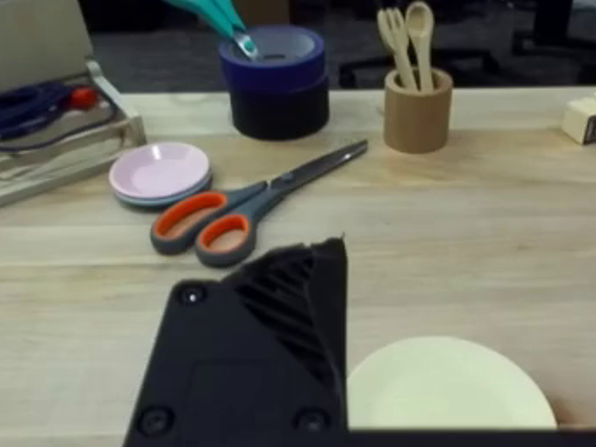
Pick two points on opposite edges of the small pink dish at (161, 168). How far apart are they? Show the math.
Actual size ≈ 7.9 cm
Edges: (111, 170), (208, 170)
Size in pixels = 208 − 111 = 97 px
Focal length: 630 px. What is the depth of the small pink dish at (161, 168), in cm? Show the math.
Depth = focal length × actual size / size in pixels = 630 × 7.9 / 97 = 51.3 cm
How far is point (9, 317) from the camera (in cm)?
40.4
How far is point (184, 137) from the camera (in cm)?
58.6
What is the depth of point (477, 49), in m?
2.751
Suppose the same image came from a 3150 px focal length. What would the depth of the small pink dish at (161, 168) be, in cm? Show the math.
Depth = focal length × actual size / size in pixels = 3150 × 7.9 / 97 = 256.5 cm
